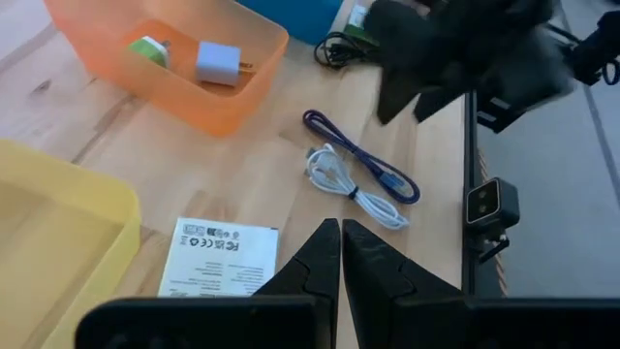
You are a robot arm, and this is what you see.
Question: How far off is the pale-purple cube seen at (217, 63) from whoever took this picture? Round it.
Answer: 33 cm

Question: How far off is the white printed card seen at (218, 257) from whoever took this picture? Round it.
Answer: 25 cm

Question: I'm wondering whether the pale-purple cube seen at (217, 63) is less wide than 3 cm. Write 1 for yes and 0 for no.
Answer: 0

